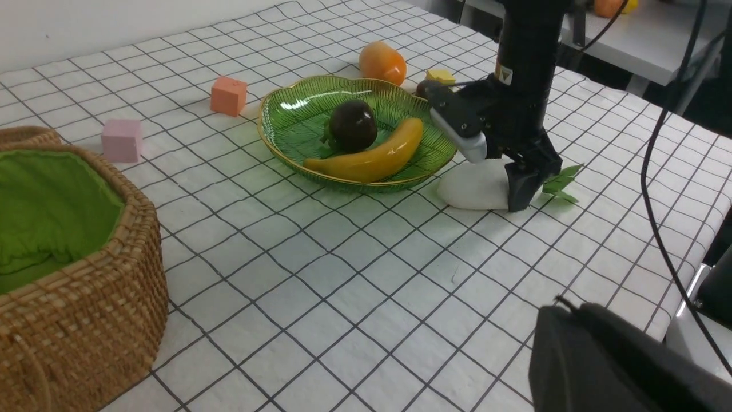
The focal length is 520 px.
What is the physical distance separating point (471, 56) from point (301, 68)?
352mm

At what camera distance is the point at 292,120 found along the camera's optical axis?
69.1cm

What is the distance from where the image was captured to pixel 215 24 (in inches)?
37.22

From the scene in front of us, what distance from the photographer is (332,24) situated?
3.400 feet

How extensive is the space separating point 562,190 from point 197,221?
45.9cm

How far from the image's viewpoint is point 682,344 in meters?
0.525

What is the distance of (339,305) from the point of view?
48.1 cm

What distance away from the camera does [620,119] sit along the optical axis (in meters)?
0.881

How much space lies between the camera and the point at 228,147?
0.653 m

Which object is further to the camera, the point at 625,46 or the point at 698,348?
the point at 625,46

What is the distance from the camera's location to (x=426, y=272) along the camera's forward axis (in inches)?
20.94

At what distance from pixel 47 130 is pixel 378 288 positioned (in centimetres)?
35.4

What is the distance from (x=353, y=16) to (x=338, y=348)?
0.833m

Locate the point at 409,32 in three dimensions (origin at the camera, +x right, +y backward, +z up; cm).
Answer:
(8.0, -106.3, 37.0)

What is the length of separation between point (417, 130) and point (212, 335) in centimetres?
36.5

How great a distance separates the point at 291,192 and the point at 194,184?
0.110 metres

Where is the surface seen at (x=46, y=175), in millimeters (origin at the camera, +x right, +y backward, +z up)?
(-250, -400, 28)

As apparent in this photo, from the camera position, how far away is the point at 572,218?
640mm

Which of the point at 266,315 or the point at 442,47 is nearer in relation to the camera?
the point at 266,315

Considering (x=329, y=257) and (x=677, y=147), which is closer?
(x=329, y=257)

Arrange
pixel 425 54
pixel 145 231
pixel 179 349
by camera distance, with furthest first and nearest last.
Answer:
pixel 425 54 → pixel 179 349 → pixel 145 231

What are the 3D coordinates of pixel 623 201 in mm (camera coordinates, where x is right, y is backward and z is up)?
(334, -686, 15)

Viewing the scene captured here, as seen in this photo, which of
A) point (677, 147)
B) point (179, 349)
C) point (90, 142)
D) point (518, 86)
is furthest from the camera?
point (677, 147)
